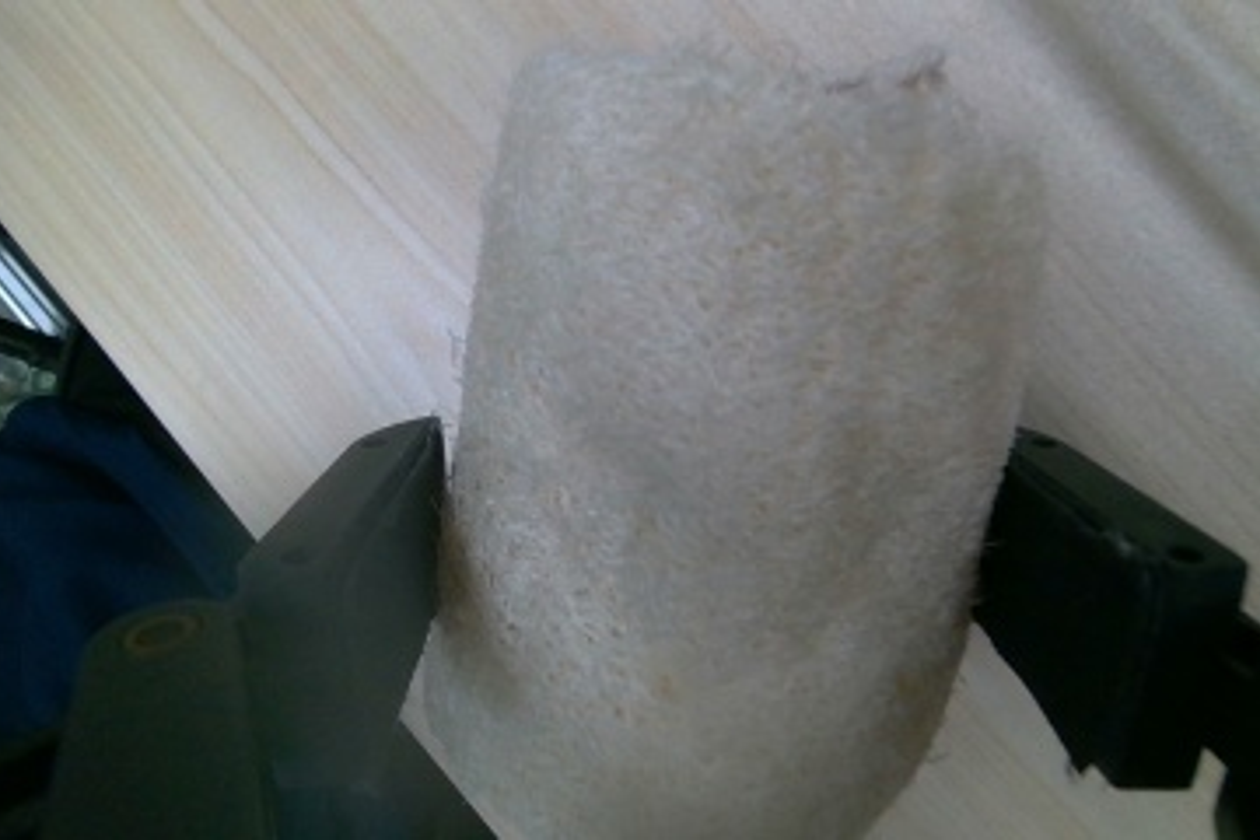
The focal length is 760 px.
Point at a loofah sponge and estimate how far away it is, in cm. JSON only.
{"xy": [761, 253], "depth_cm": 6.2}
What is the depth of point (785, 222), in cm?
6.2
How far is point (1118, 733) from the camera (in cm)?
6.9
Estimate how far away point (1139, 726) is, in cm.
6.8
